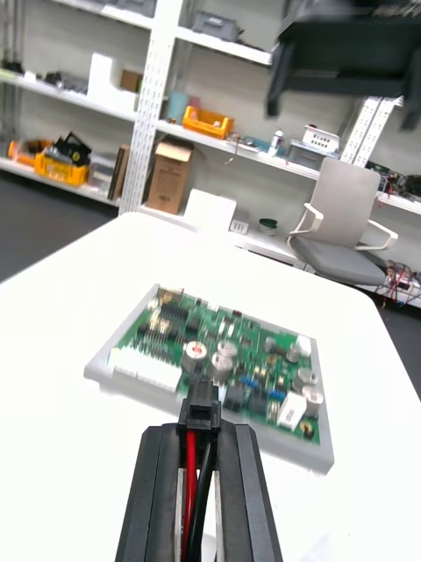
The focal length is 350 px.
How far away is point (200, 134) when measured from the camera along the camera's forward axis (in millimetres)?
2392

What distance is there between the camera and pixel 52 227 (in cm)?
241.9

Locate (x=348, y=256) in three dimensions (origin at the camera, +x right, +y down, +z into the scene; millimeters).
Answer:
(881, -143, 2146)

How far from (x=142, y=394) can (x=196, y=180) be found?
9.399ft

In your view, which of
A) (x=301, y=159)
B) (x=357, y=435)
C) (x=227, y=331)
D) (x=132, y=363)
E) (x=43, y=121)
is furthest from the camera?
(x=43, y=121)

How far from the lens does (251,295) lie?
77.9 cm

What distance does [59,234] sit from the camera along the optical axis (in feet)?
7.727

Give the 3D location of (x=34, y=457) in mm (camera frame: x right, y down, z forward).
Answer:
(-169, 174, 333)

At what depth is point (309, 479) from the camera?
1.314 feet

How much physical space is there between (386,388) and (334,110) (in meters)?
2.661

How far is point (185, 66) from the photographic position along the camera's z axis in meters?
2.706

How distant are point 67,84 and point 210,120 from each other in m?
1.130

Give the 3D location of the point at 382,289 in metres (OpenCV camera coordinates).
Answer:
(1.427, 0.079, 2.789)

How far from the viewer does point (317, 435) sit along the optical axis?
0.868 feet

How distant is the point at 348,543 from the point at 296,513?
0.057 meters

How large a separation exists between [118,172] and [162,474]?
2.689 m

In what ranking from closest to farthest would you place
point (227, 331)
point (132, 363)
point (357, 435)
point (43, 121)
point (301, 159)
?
1. point (132, 363)
2. point (227, 331)
3. point (357, 435)
4. point (301, 159)
5. point (43, 121)

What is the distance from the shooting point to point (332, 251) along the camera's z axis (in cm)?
214.0

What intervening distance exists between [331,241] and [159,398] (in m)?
2.185

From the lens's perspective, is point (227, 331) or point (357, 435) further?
point (357, 435)

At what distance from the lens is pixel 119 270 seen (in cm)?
70.3

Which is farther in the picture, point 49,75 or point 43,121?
point 43,121

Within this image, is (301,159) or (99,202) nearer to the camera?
(301,159)
